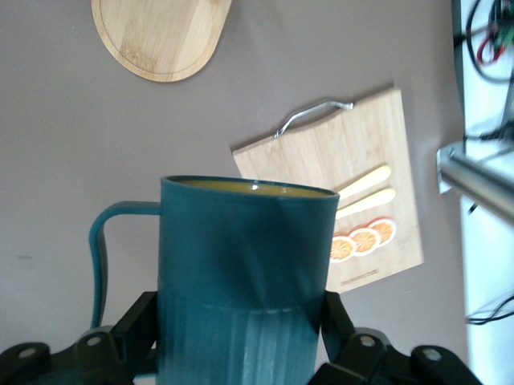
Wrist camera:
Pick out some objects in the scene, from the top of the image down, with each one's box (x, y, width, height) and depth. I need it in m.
round wooden board: [92, 0, 140, 82], 0.353 m
rectangular wooden cutting board: [233, 89, 190, 204], 0.438 m
orange slice: [366, 217, 31, 30], 0.509 m
orange slice: [349, 228, 32, 28], 0.512 m
orange slice: [330, 235, 27, 28], 0.513 m

